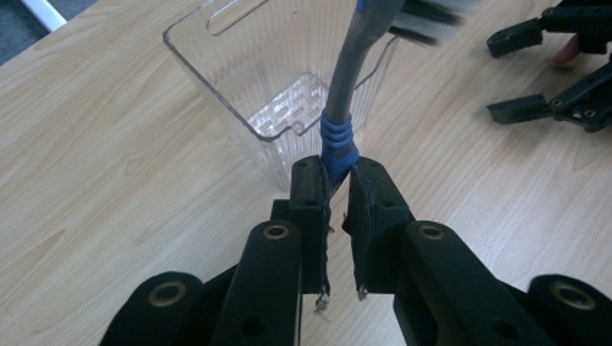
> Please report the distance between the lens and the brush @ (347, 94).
Roughly 3.5in
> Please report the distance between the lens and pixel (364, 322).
Roughly 8.8in
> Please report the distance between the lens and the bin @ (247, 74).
Roughly 9.6in
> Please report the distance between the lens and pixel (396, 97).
Roughly 11.3in
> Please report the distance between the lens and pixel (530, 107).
Roughly 9.6in
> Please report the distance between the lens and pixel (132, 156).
Roughly 10.8in
